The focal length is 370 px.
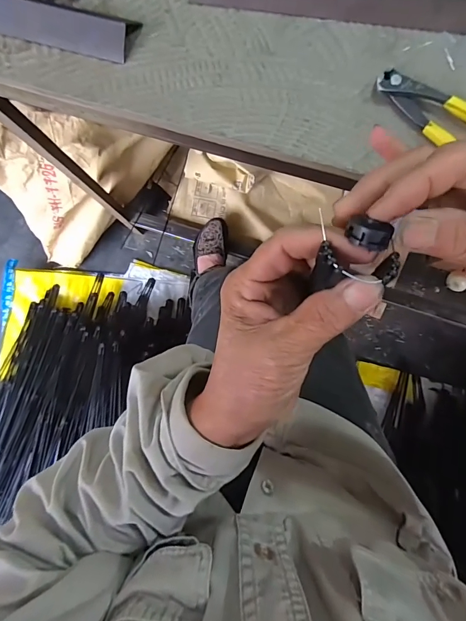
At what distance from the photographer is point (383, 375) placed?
3.537ft

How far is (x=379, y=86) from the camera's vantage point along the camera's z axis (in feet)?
0.998

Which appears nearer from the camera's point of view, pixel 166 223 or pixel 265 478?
pixel 265 478

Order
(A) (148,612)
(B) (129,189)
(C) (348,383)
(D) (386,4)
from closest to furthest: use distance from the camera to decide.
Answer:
(A) (148,612) → (D) (386,4) → (C) (348,383) → (B) (129,189)

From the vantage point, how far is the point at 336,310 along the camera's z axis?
166 mm

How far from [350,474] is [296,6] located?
500 mm

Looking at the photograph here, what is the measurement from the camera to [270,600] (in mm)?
219

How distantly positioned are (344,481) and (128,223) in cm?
83.8

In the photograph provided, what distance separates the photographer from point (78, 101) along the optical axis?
1.086ft

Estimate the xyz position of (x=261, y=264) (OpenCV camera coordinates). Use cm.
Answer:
(1.4, -2.4, 18.1)

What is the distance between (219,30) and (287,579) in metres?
0.435

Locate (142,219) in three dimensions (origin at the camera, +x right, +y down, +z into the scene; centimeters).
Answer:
(-25.3, -26.5, 101.7)

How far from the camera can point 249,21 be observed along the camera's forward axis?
32.8cm

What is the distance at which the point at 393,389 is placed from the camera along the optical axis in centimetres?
107.7

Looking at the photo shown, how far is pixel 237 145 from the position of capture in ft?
1.060

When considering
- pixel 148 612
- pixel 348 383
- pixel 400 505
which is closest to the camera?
pixel 148 612

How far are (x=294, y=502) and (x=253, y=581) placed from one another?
0.172 meters

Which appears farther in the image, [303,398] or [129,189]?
[129,189]

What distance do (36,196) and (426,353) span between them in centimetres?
111.1

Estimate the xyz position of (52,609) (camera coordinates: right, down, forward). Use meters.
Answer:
(-0.096, 0.154, 0.230)

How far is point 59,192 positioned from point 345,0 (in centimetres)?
74.2

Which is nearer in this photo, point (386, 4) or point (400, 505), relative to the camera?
point (386, 4)

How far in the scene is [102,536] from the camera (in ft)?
0.879
